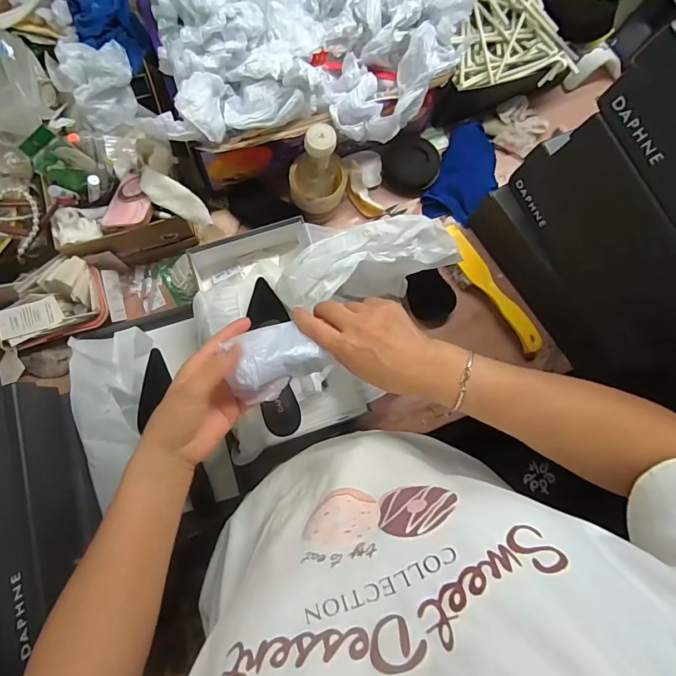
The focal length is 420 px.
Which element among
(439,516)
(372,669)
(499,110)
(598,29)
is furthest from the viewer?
(499,110)

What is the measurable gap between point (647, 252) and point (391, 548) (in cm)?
41.5

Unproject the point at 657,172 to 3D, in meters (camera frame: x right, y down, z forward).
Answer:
(0.294, -0.158, 0.424)

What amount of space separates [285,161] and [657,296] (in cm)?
49.5

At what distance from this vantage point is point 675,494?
30.1cm

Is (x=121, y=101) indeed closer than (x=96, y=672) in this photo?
No

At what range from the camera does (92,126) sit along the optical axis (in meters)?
0.562

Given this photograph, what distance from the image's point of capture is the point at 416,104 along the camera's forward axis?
21.89 inches

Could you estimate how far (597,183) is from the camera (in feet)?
1.615

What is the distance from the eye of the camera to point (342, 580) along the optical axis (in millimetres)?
263

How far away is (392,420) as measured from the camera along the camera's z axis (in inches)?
25.49

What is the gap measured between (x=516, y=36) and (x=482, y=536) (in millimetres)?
729

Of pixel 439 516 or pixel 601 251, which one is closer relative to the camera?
pixel 439 516

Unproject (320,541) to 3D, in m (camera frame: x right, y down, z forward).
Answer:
(-0.015, 0.137, 0.299)

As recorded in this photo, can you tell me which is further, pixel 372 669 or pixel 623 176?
pixel 623 176

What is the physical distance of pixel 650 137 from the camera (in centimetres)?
41.3

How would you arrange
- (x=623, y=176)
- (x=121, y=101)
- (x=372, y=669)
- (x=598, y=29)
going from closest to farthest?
(x=372, y=669), (x=623, y=176), (x=121, y=101), (x=598, y=29)

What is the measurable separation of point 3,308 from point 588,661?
711 millimetres

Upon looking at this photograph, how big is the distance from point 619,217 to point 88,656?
0.624m

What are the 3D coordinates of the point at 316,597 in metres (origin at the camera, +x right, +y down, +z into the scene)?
(-0.015, 0.148, 0.255)

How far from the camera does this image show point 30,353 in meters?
0.568

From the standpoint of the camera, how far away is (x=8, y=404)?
1.393 feet

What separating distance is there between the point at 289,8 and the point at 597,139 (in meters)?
0.417
